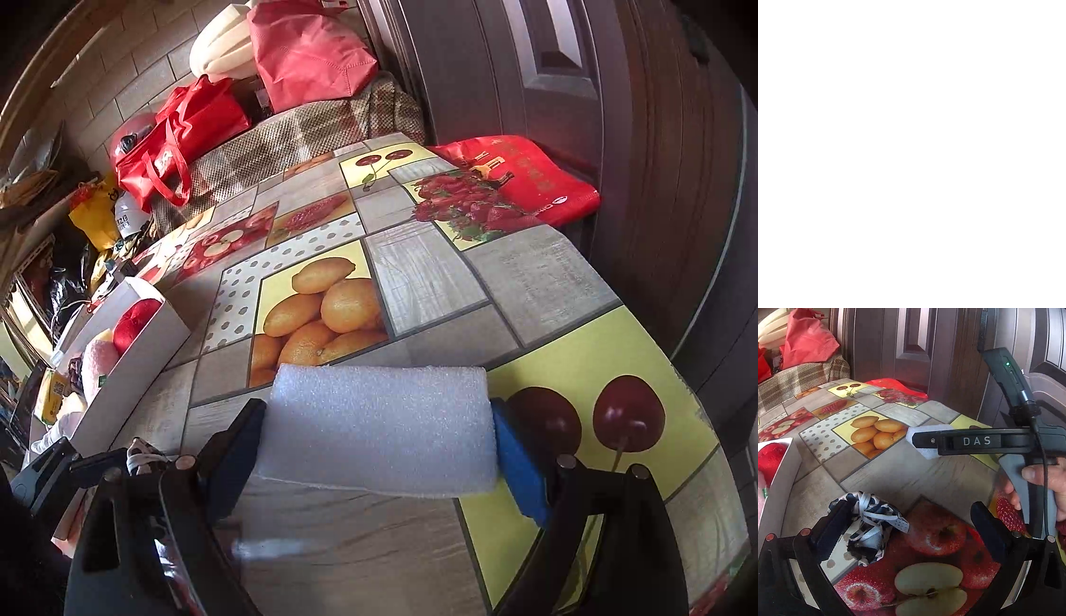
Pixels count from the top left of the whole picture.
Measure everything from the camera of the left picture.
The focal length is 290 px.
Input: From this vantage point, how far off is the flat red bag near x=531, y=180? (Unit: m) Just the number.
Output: 0.420
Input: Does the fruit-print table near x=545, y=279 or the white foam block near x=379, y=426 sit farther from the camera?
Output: fruit-print table
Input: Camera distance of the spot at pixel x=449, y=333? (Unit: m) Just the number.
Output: 0.150
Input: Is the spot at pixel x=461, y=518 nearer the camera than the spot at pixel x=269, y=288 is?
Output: Yes.
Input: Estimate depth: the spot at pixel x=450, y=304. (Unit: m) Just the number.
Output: 0.161
